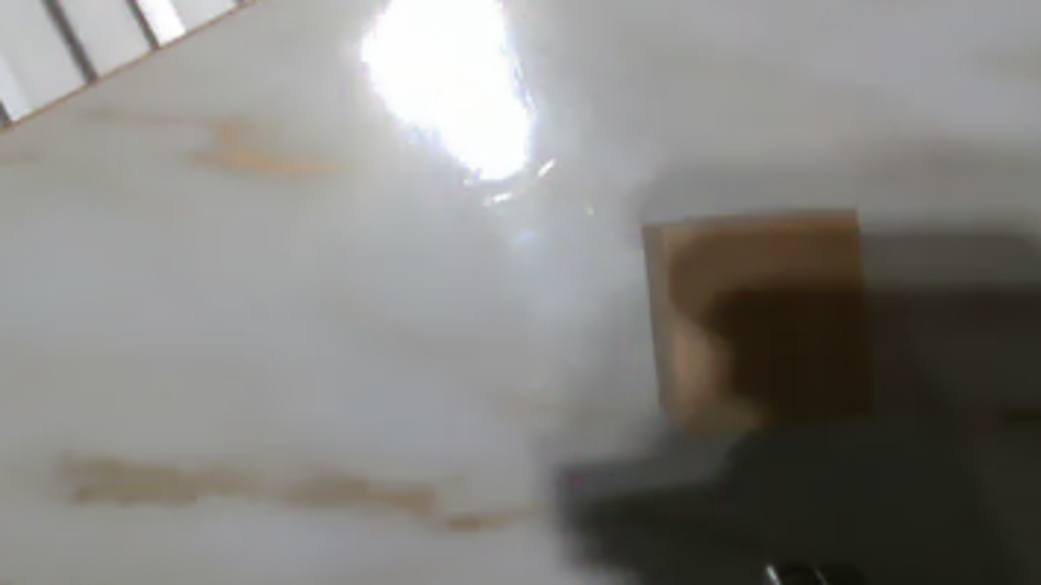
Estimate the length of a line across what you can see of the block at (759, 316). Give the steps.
True size ≈ 5.0 cm
Endpoints: (751, 218), (769, 423)
Size in the image = √((769 − 751)² + (423 − 218)²) = 206 px
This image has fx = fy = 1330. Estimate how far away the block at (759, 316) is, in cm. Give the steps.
Distance from the camera = focal length × true size ÷ size in the image = 1330 × 5.0 ÷ 206 = 32.3 cm
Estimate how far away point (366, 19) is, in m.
0.362
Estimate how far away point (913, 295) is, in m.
0.371
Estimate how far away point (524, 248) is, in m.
0.367
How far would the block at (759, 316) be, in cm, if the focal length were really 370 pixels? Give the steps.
Distance from the camera = focal length × true size ÷ size in the image = 370 × 5.0 ÷ 206 = 9.0 cm
